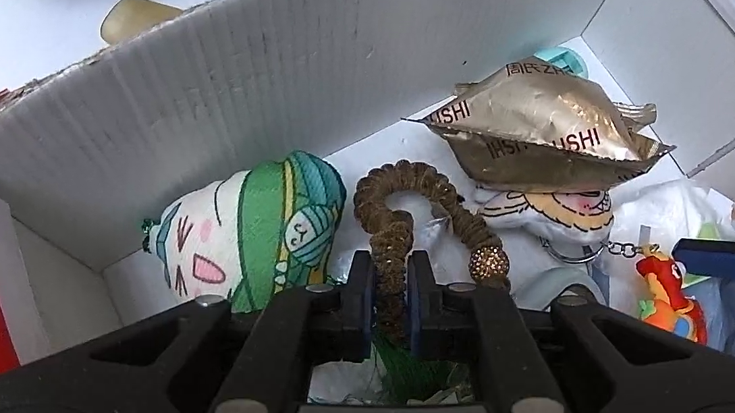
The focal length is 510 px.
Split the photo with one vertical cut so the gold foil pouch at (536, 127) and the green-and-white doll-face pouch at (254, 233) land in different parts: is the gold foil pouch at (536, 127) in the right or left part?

right

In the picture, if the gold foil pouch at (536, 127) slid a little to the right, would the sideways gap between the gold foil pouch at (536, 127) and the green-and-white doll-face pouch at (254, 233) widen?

yes

